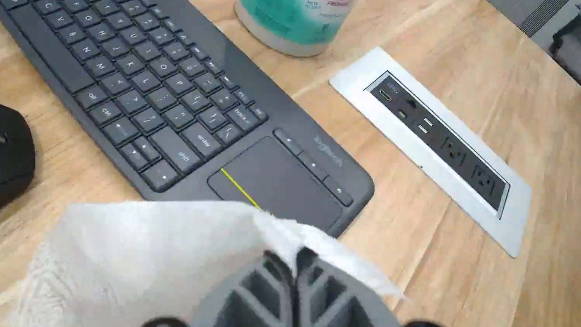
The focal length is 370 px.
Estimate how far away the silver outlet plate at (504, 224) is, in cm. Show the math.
True size ≈ 24.9 cm
Edge pixels: (354, 62), (525, 225)
Apparent size = √((525 − 354)² + (225 − 62)²) = 236 px
Depth = focal length × true size ÷ apparent size = 370 × 24.9 ÷ 236 = 39.0 cm
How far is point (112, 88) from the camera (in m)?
0.240
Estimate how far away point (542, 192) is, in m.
0.423
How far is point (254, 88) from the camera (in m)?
0.289
